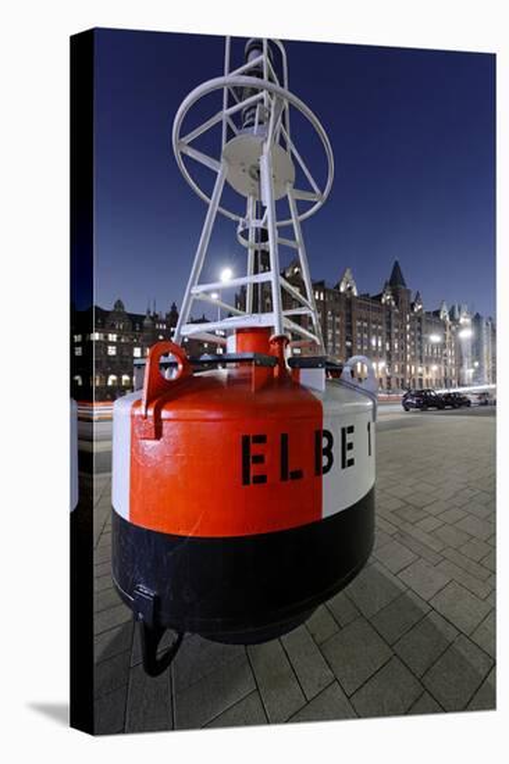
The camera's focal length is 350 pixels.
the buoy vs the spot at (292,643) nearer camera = The buoy.
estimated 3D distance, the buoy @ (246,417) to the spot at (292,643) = 243 cm.
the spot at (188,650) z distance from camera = 315 cm.
